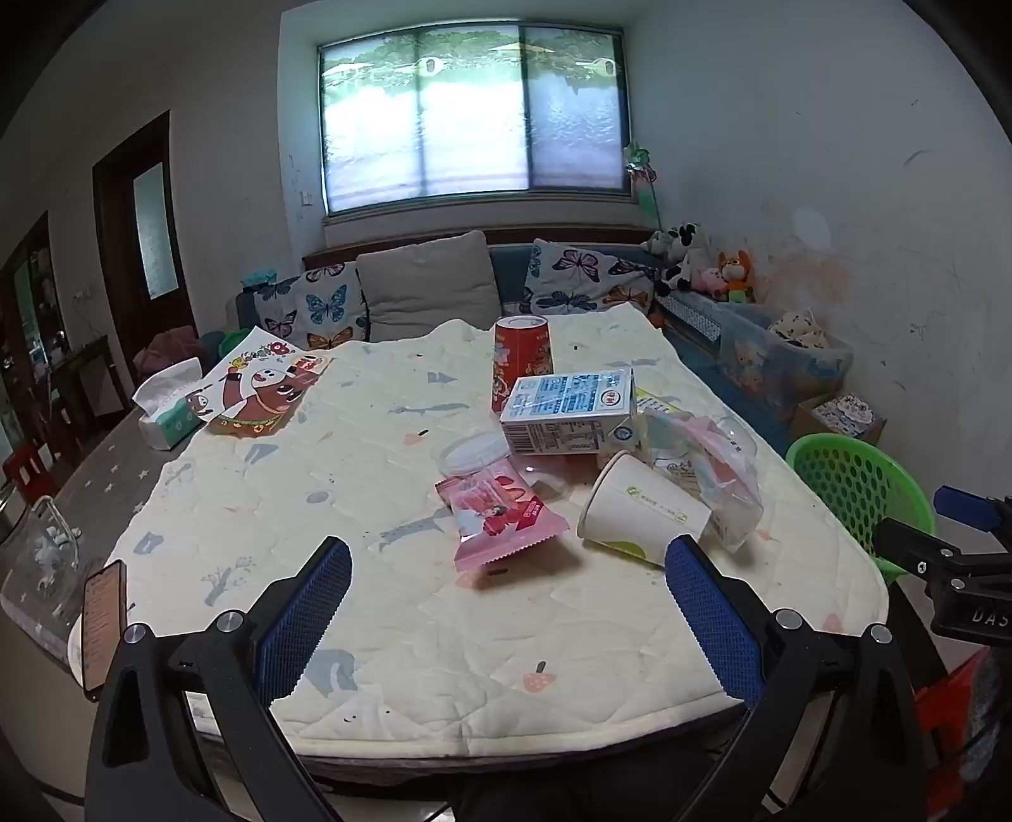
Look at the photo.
Q: Output the position of the pink snack wrapper relative to the camera: x, y, z in m, axes x right, y down, z forward.
A: [-0.003, 0.059, 0.259]
